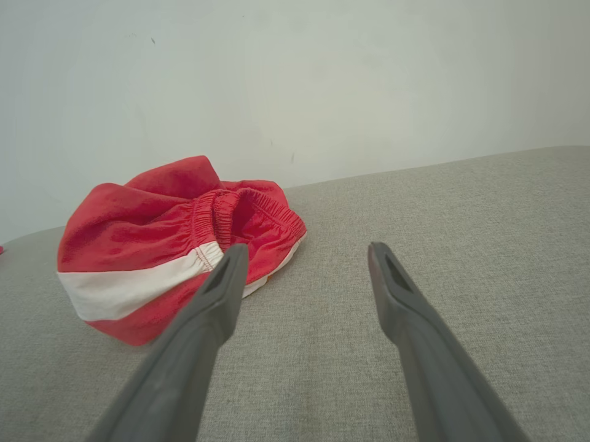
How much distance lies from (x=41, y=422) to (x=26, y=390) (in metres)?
0.041

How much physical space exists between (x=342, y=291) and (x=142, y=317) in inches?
5.56

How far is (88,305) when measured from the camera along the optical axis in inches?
7.98

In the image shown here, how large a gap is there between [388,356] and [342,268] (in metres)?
0.085

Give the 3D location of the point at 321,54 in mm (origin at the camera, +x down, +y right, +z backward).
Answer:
(-280, 45, -499)

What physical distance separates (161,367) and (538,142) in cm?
67.0

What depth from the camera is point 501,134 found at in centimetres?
51.4

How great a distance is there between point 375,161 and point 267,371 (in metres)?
0.468

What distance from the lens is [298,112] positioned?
1.807 feet

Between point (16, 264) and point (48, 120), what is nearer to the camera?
point (16, 264)

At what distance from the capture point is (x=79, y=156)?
0.659m

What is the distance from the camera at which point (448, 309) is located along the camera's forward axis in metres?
0.196

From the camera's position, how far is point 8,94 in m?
0.617

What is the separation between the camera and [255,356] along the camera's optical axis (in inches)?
8.03

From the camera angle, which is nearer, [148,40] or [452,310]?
[452,310]

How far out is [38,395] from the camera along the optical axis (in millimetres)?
224

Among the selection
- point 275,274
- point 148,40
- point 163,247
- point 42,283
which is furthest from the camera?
point 148,40

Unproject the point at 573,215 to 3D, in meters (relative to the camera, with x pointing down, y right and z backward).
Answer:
(-0.005, 0.249, -0.247)

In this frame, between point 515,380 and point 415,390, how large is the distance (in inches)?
5.24

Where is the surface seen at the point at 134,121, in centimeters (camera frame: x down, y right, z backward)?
(-19.3, -31.1, -60.3)

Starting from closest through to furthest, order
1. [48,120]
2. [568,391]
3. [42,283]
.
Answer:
[568,391]
[42,283]
[48,120]

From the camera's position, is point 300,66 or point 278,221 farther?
point 300,66

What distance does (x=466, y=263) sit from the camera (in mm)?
226
